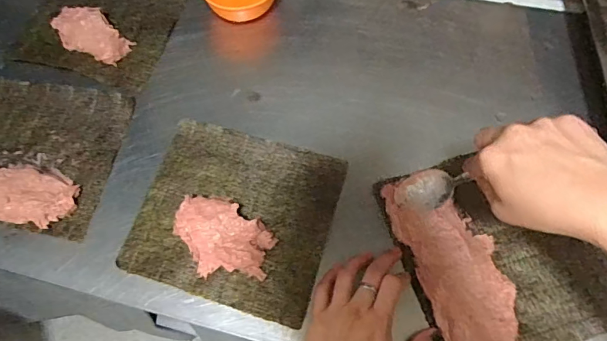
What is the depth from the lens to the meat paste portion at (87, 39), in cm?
56.3
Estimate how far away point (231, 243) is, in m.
0.43
